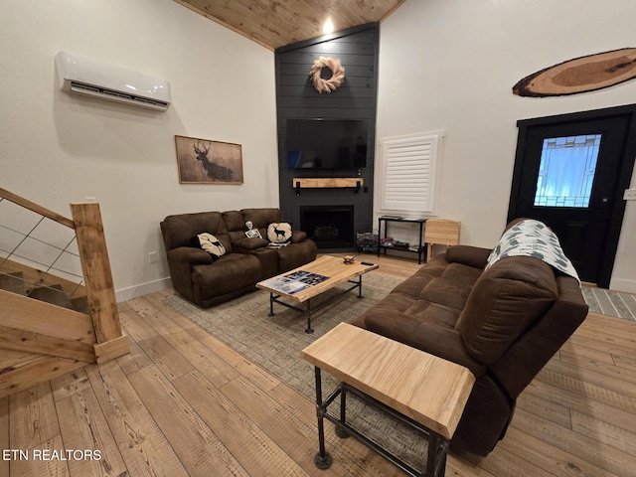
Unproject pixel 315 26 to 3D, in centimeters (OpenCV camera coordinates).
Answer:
(-4, -318, 383)

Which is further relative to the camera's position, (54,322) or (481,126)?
(481,126)

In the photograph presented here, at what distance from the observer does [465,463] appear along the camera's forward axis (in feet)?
3.78

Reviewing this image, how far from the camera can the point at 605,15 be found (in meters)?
2.65

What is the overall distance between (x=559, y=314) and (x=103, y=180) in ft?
11.7

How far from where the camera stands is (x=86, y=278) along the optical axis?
1697mm

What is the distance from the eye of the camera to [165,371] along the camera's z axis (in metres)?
1.75

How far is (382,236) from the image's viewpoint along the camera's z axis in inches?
183

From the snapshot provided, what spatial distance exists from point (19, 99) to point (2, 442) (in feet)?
8.30

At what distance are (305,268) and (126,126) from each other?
243 cm

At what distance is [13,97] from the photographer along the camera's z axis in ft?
6.95

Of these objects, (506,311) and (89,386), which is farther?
(89,386)

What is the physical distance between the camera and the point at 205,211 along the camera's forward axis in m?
3.54

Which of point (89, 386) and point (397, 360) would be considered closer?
point (397, 360)

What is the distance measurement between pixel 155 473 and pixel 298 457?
24.8 inches

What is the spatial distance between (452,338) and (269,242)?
112 inches

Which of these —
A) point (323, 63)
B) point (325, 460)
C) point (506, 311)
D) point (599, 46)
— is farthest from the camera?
point (323, 63)

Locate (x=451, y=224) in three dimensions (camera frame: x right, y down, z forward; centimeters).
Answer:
(198, -21, 378)

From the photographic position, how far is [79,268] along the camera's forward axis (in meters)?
2.55

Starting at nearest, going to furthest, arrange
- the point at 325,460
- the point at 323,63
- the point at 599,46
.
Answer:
the point at 325,460, the point at 599,46, the point at 323,63

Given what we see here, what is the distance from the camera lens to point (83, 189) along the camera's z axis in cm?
251

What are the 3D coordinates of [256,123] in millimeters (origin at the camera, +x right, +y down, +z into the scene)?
(-968, -1818, 4047)

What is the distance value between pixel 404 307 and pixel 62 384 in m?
2.26
